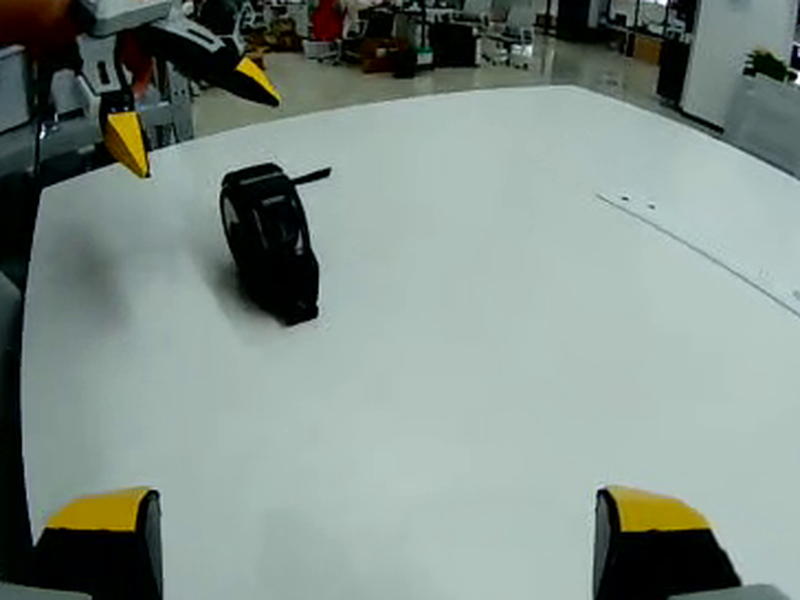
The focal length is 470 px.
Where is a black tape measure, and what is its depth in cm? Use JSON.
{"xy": [264, 216], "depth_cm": 28.4}
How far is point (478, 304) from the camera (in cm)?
32.4
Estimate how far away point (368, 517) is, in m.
0.194
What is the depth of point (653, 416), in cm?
23.6
